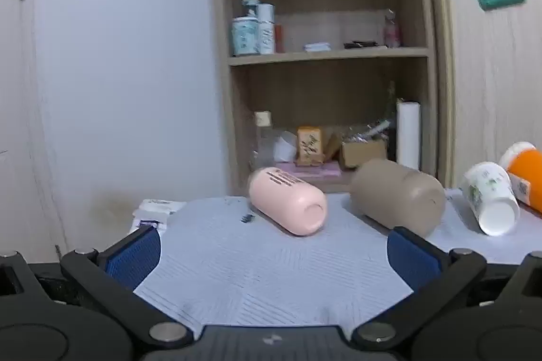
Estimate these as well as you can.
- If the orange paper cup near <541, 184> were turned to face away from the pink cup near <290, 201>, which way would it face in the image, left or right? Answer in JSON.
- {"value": "right"}
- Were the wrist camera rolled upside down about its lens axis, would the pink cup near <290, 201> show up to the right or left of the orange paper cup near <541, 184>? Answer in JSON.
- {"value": "right"}
